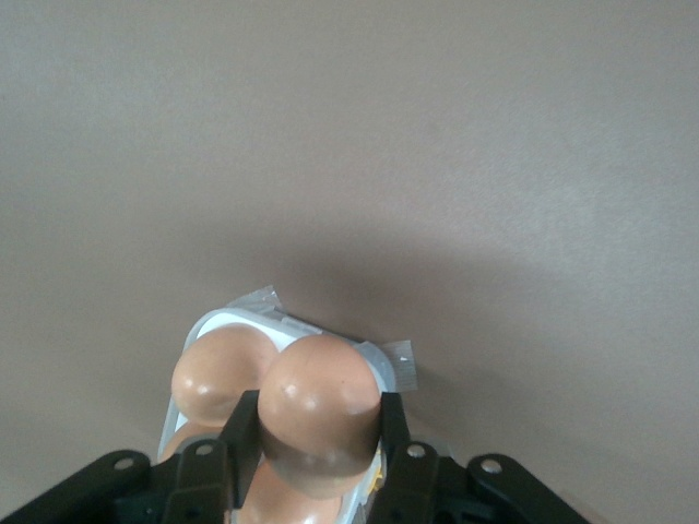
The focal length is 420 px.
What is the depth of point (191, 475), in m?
0.106
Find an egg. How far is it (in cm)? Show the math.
Position in the image: (226, 362)
Opposite edges: (182, 410), (259, 331)
Span in the image = sqrt((259 - 182)^2 + (410 - 331)^2) = 110 px
True span ≈ 4.6 cm
Distance = focal length * true span / span in the image = 420 * 4.6 / 110 = 17.6 cm
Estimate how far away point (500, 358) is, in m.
0.203
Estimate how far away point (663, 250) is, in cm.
18.4
